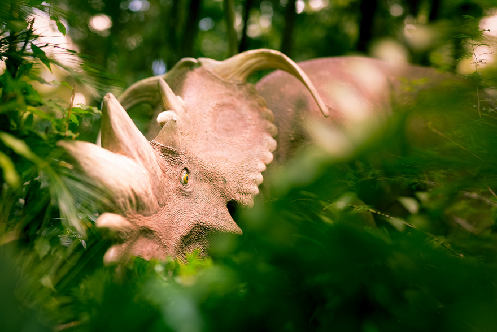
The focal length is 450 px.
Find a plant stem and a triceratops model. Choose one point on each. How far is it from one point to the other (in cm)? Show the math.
Plant stem: at (70, 109), depth ≈ 209.8 cm
Triceratops model: at (221, 139), depth ≈ 287.4 cm
Offset in the image plane ≈ 66.4 cm
Depth offset = 287.4 - 209.8 = 77.6 cm
Total distance = sqrt(offset in the image plane^2 + depth offset^2) = sqrt(66.4^2 + 77.6^2) = 102.1 cm
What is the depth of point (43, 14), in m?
2.214
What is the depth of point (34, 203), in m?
2.210
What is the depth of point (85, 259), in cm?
204.9
